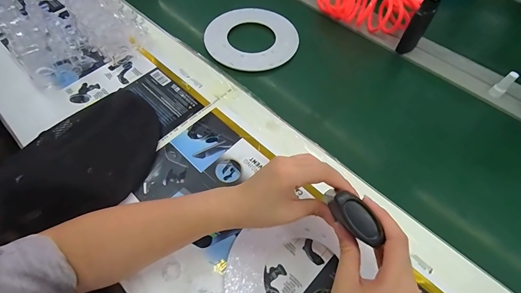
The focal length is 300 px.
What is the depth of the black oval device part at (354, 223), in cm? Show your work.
Edge pixels: (327, 191), (384, 243)
Actual size ≈ 6.9 cm
Size in the image = √((384 - 327)² + (243 - 191)²) = 77 px
Depth = focal length · actual size / size in the image = 300 · 6.9 / 77 = 26.9 cm
